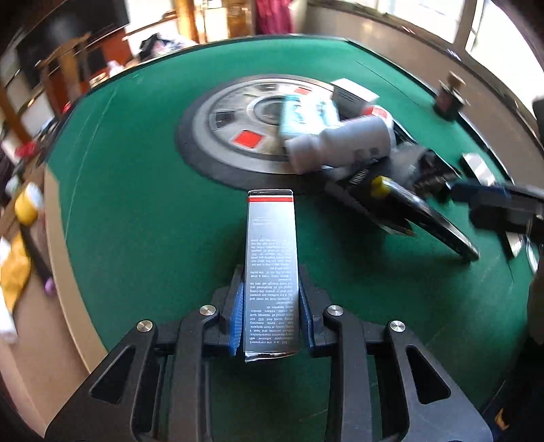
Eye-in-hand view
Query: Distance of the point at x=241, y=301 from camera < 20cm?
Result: Yes
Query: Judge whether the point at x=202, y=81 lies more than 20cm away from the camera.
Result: Yes
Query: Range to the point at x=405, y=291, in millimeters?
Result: It's about 121mm away.
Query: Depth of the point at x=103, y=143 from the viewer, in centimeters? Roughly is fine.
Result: That's 20cm.
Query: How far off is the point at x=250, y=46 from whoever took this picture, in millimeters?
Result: Approximately 361mm.
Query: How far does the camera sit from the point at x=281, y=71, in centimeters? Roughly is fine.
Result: I'd say 27cm.
